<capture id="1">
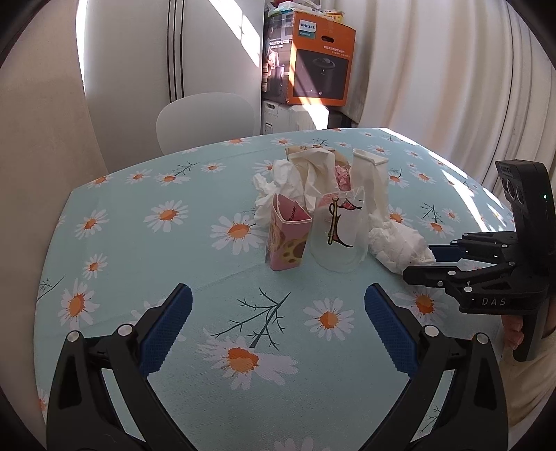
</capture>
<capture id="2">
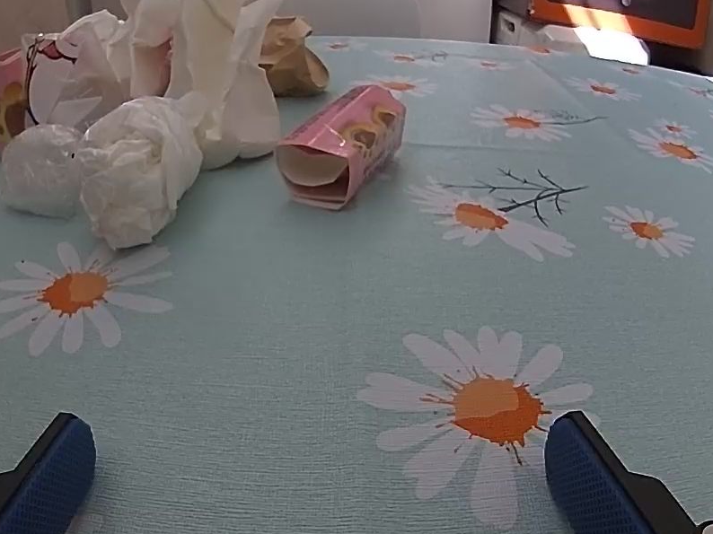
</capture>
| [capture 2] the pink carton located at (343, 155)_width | 3.5 centimeters. |
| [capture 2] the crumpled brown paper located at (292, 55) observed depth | 31.8 centimeters. |
